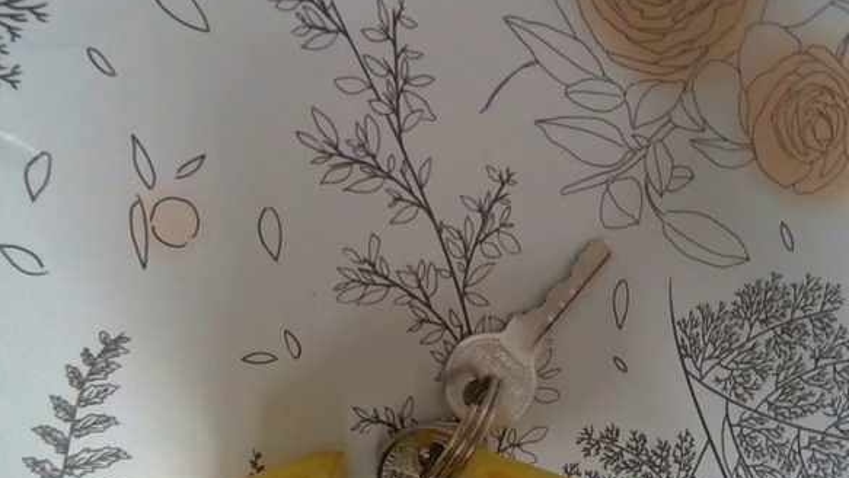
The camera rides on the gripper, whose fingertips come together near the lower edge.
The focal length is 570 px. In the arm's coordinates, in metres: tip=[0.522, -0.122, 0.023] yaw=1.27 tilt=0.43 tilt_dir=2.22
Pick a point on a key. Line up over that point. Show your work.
Key: pixel (507, 353)
Where the gripper would land: (395, 467)
Error right in the image ~ 0.020 m
Error up in the image ~ 0.019 m
Image right, in the arm's axes = (cos(yaw), sin(yaw)) = (cos(1.27), sin(1.27)) = (0.296, 0.955)
Image up, in the arm's axes = (-sin(yaw), cos(yaw)) = (-0.955, 0.296)
Move = error right * image right + error up * image up = 0.020 * (0.296, 0.955) + 0.019 * (-0.955, 0.296) = (-0.012, 0.025) m
New position = tip + move = (0.522, -0.122) + (-0.012, 0.025) = (0.510, -0.097) m
Length of the move = sqrt((-0.012)**2 + 0.025**2) = 0.028 m
Already lined up (within 0.02 m)? 0.028 >= 0.02, so no
